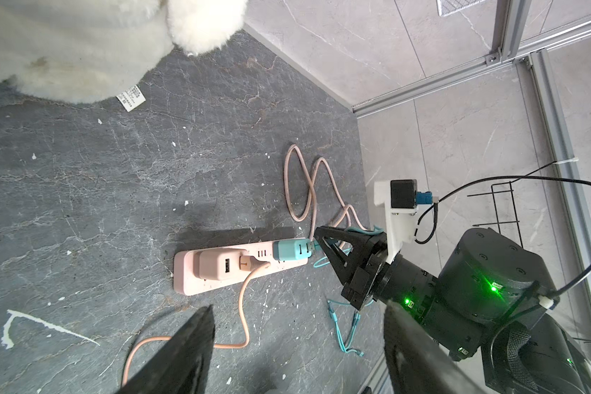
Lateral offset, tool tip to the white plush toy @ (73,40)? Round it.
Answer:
15 centimetres left.
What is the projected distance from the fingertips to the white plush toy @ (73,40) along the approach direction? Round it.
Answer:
12 centimetres.
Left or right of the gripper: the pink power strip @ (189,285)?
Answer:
Left.
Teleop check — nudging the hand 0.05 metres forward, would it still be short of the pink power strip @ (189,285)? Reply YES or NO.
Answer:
YES.
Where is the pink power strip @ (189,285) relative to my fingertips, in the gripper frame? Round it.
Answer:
12 centimetres left / 11 centimetres down / 12 centimetres forward.
